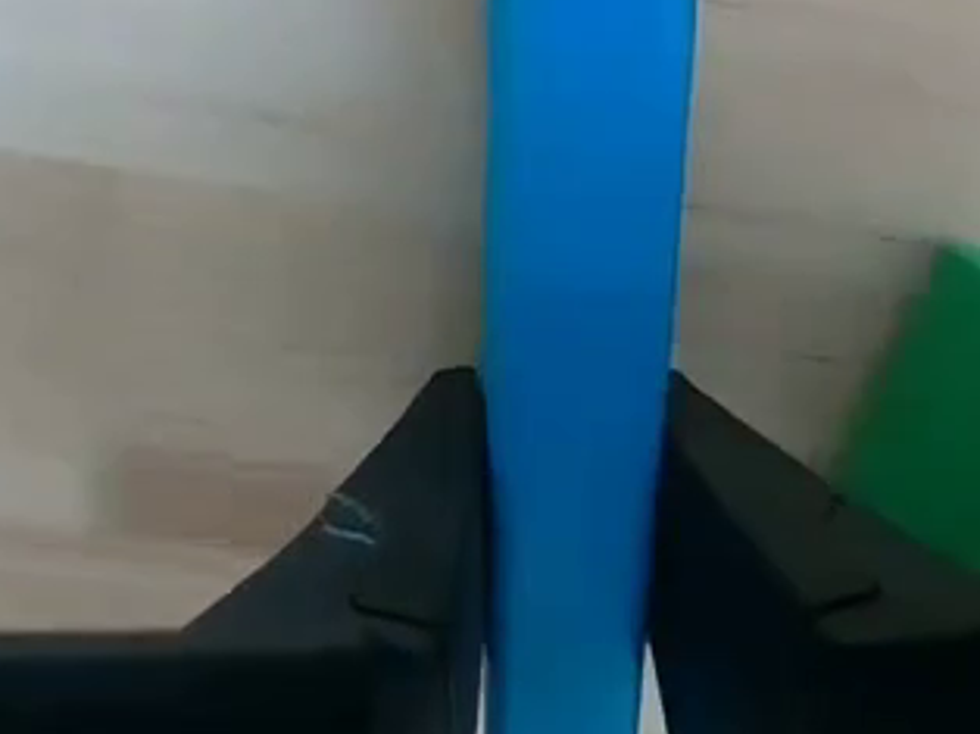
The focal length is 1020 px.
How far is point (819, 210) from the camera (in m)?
0.105
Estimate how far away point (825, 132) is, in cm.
10.2
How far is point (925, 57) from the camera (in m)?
0.099
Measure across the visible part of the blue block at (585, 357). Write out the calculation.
True size ≈ 1.5 cm
Edges: (482, 355), (669, 360)
Size in pixels = √((669 − 482)² + (360 − 355)²) = 187 px
